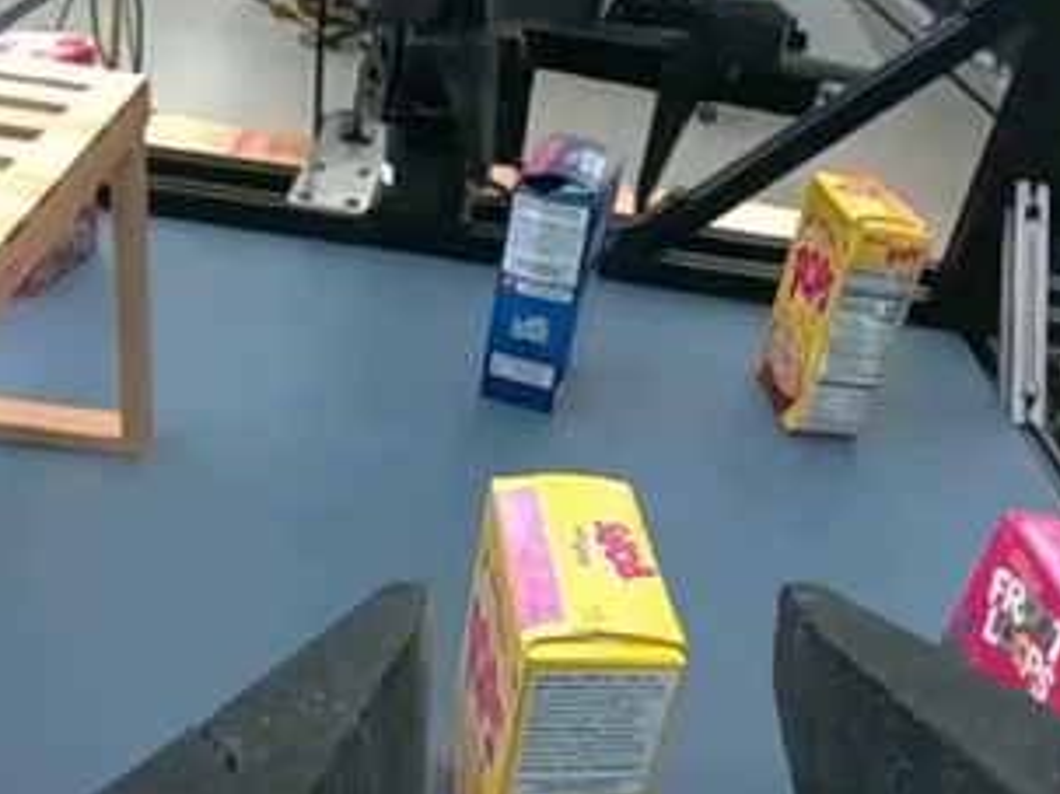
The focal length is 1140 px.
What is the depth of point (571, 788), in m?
0.30
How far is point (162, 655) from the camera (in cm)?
41.7
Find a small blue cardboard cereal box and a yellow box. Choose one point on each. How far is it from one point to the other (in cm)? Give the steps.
Small blue cardboard cereal box: pixel (568, 183), depth ≈ 53.1 cm
Yellow box: pixel (575, 645), depth ≈ 27.7 cm
Offset in the image plane ≈ 16.9 cm
Depth offset = 53.1 - 27.7 = 25.4 cm
Total distance = sqrt(offset in the image plane^2 + depth offset^2) = sqrt(16.9^2 + 25.4^2) = 30.5 cm
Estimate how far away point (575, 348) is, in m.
0.58
